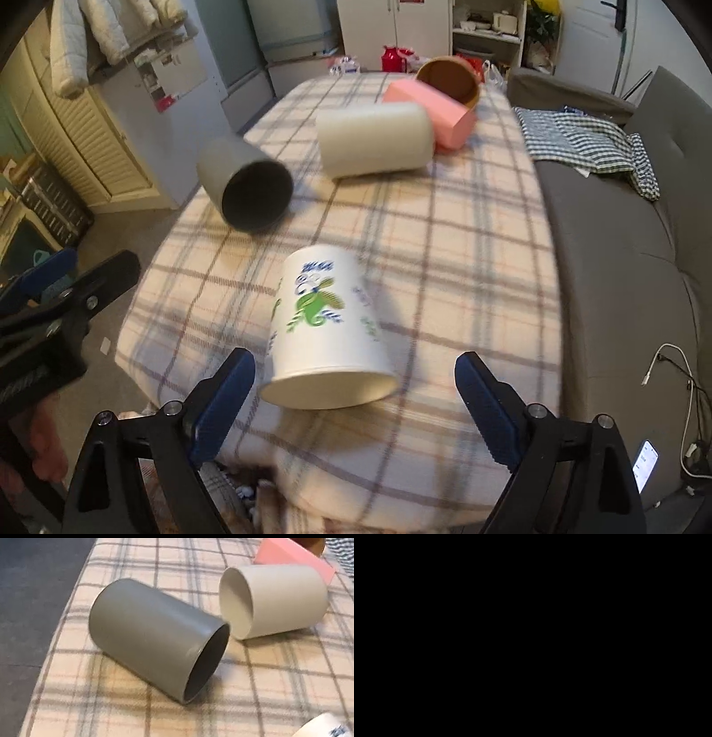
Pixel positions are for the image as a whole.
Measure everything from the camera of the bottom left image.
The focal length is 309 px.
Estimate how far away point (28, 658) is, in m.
0.983
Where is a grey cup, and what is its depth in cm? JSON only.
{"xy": [159, 645], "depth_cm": 22.0}
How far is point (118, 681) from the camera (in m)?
0.270
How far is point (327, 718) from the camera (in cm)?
17.9
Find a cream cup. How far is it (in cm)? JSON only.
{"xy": [273, 600], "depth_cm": 25.7}
